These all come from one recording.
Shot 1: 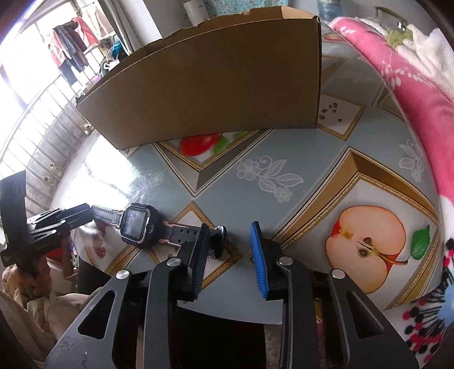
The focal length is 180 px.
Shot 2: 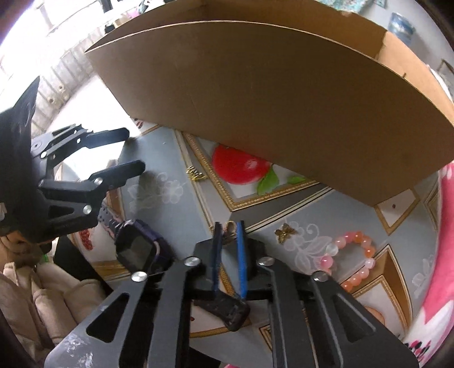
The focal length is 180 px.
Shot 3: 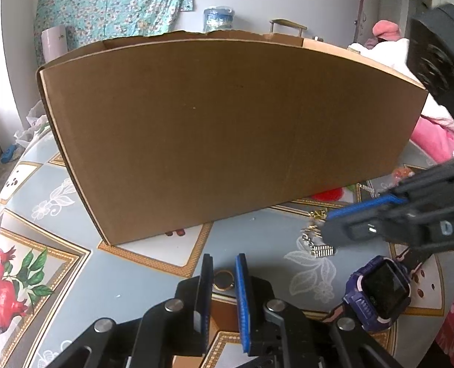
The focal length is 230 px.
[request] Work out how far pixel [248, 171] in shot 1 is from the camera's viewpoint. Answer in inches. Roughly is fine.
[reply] 6
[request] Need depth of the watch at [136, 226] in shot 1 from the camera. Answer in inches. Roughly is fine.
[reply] 6
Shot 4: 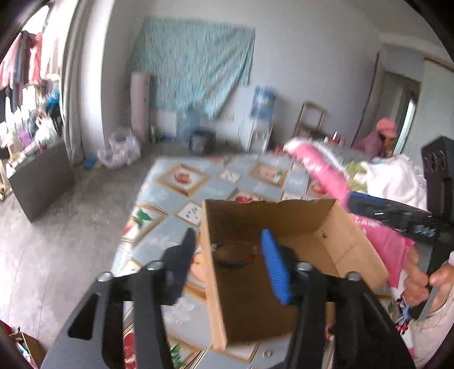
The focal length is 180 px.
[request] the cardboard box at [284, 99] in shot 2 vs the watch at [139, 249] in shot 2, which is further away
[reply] watch
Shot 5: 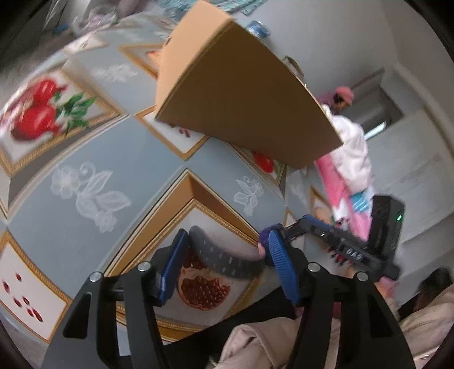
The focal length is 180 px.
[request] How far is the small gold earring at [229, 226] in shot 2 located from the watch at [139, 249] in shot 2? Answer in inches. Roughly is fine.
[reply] 3
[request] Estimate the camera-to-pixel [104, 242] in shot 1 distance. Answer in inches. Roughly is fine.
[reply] 7
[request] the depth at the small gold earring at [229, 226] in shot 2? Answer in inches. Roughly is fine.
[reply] 5
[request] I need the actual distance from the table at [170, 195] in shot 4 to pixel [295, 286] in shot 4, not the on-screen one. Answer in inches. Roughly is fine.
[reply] 16
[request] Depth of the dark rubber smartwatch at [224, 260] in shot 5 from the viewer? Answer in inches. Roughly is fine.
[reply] 5
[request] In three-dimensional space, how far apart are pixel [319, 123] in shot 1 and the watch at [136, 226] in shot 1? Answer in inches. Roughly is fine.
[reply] 8
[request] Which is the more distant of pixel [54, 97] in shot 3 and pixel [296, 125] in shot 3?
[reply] pixel [296, 125] in shot 3
